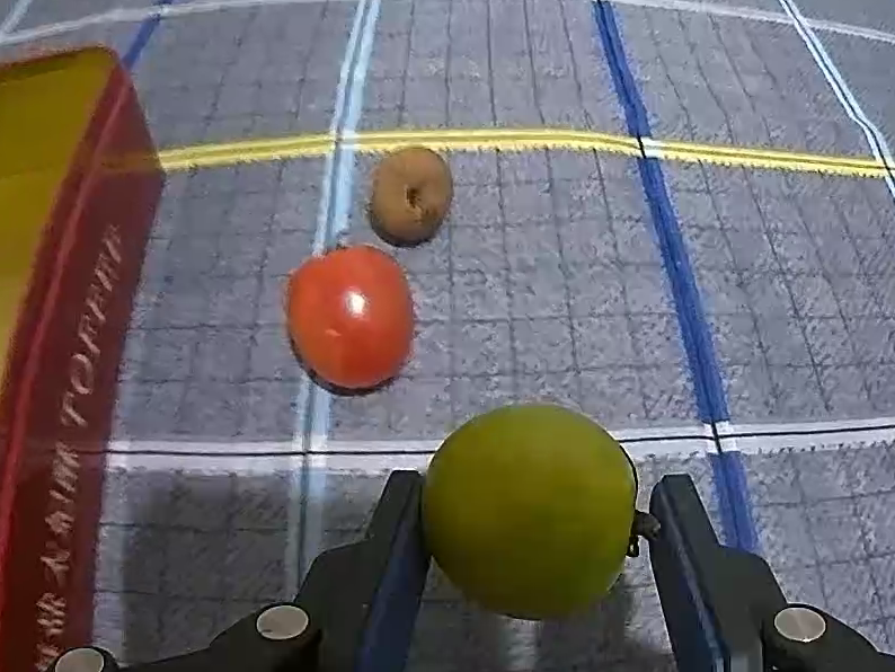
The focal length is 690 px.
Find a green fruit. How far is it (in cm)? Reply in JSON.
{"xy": [531, 491], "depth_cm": 9.9}
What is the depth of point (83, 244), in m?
0.148
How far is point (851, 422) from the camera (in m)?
0.179
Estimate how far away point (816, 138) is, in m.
0.250
